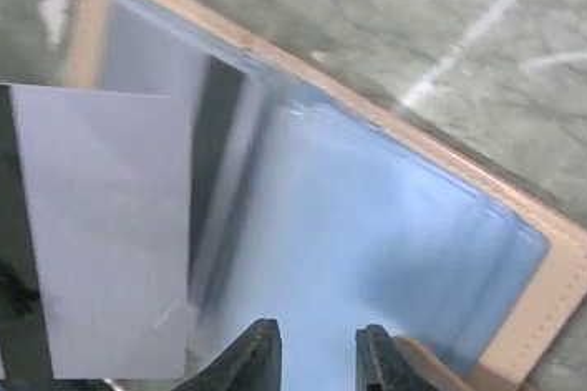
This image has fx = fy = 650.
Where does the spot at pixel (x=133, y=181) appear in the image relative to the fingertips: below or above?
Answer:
above
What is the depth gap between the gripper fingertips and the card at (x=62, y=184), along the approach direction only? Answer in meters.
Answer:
0.022 m
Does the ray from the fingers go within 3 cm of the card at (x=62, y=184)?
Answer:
no
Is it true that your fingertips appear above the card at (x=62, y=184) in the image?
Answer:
no
